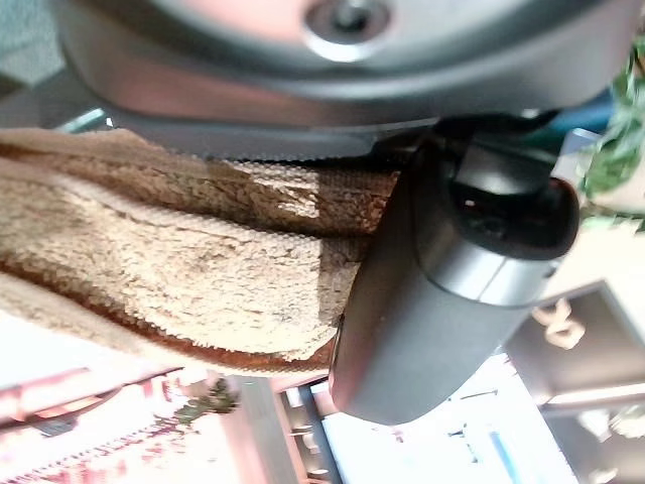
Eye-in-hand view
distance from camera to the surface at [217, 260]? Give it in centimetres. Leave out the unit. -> 8.2
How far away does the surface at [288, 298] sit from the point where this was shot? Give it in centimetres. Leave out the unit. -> 9.0
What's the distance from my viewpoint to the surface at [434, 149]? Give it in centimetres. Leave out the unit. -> 6.2
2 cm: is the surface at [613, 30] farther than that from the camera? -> Yes
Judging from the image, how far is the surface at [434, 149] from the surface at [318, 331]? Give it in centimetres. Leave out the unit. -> 6.2
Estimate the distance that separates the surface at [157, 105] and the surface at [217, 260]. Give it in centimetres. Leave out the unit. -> 4.1
